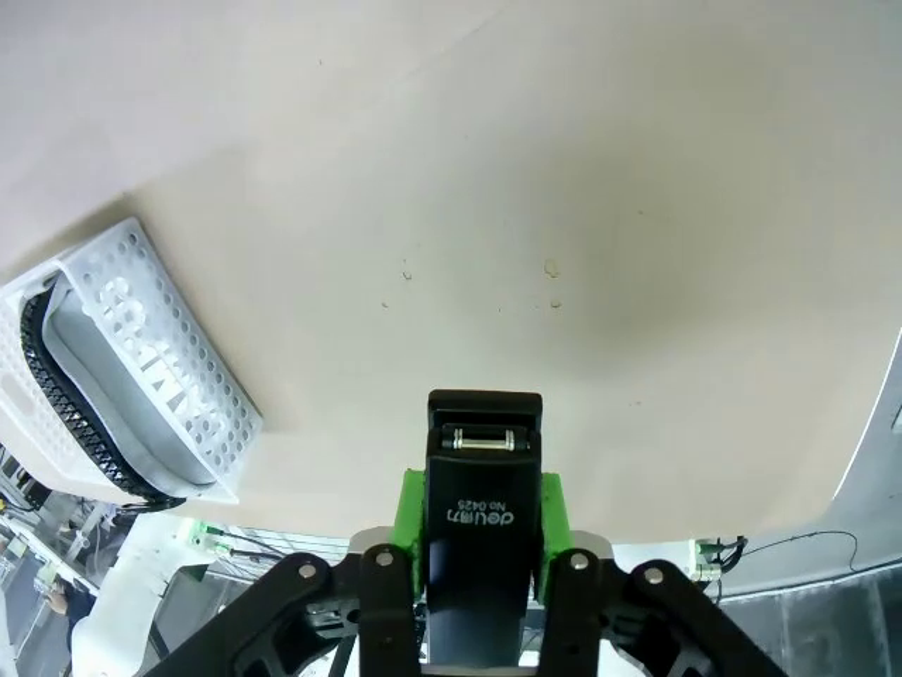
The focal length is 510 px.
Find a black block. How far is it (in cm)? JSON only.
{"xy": [484, 459], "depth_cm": 11.7}
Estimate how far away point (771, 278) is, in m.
0.226
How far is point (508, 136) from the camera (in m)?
0.215
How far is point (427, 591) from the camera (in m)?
0.118
